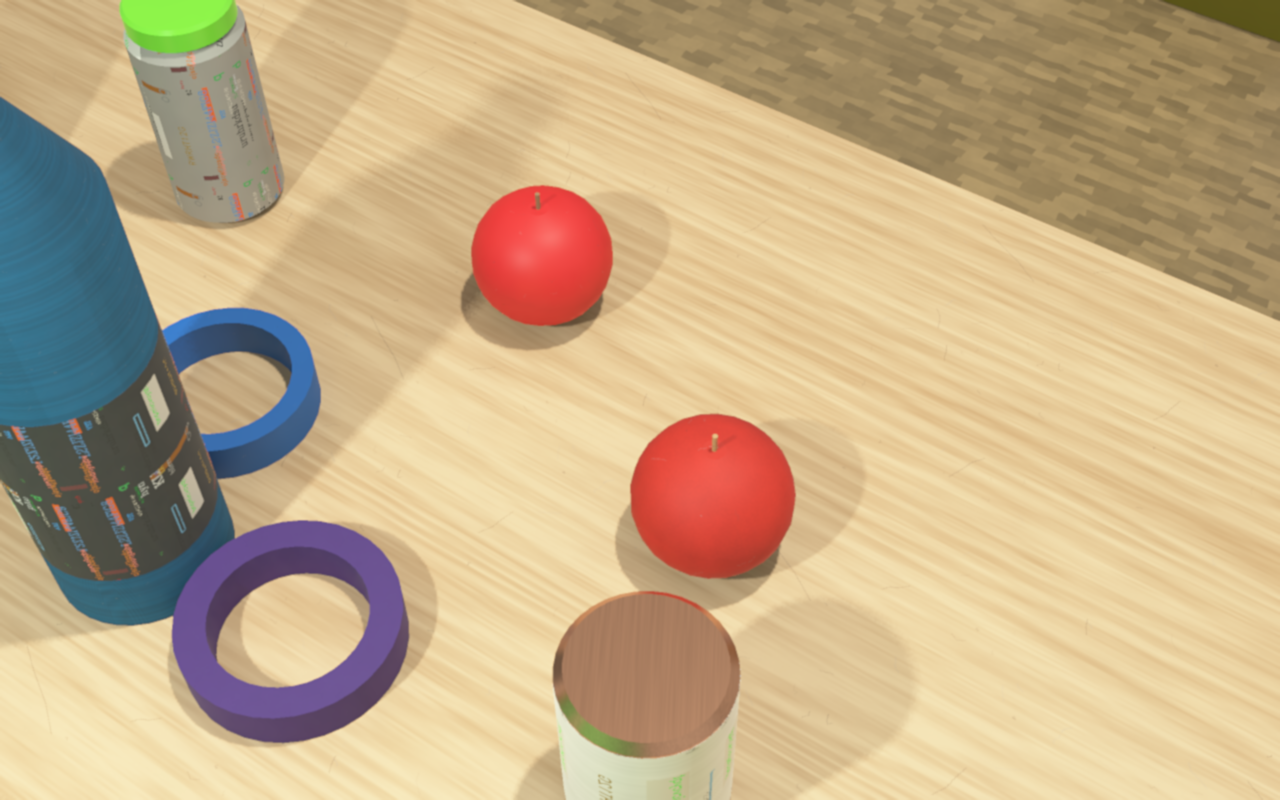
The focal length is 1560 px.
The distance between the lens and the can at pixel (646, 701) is 601 mm.
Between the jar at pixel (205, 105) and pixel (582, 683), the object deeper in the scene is the jar at pixel (205, 105).
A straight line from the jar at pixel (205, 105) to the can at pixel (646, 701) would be 443 mm long.
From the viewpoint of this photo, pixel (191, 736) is 715 mm away.
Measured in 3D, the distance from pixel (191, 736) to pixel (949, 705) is 348 mm.
